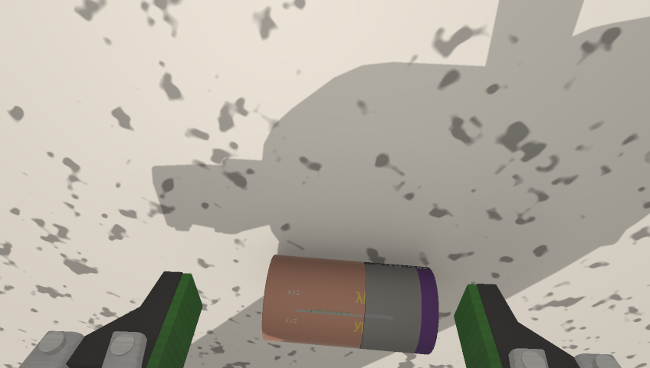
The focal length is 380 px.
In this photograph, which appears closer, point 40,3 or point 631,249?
point 40,3

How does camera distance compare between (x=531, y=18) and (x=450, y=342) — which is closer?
(x=531, y=18)

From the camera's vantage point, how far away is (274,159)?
103mm

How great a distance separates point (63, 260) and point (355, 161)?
0.374 ft

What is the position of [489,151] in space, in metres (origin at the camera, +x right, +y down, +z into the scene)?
(0.042, -0.008, 0.097)

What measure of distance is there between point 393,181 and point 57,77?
0.290ft

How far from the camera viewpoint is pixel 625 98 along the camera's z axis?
8.6cm

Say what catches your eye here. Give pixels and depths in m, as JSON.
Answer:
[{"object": "battery", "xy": [350, 304], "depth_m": 0.107}]

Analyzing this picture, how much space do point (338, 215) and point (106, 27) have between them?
2.94 inches

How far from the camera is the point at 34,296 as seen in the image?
15.3 cm

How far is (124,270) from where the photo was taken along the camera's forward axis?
13.8cm

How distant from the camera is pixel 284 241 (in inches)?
4.83

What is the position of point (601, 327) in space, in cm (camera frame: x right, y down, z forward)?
(10.3, 5.3, 14.1)

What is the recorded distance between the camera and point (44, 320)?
0.16 m

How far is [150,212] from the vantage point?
4.68 inches

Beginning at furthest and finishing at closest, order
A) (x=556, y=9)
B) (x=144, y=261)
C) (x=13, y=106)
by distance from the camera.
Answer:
1. (x=144, y=261)
2. (x=13, y=106)
3. (x=556, y=9)

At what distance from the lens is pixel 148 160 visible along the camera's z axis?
106 millimetres

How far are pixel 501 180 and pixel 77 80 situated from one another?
0.364ft
